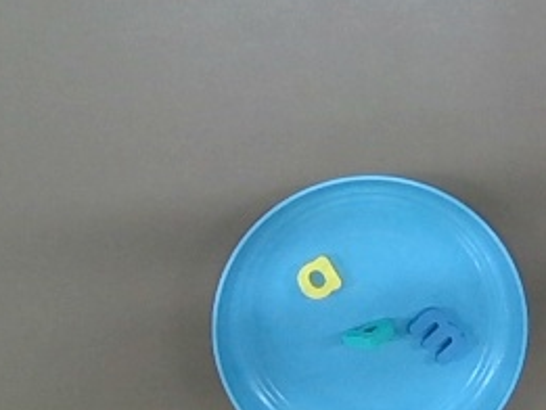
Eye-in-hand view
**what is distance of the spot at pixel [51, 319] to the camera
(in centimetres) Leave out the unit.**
55.5

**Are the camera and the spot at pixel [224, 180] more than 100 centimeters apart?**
no

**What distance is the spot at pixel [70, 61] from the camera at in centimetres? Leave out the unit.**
52.5

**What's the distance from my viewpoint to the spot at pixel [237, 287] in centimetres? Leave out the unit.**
52.1

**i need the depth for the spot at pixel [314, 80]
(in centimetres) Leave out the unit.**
51.2

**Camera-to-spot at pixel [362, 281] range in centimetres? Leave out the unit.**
52.4

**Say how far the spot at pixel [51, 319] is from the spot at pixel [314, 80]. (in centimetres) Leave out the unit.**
23.2

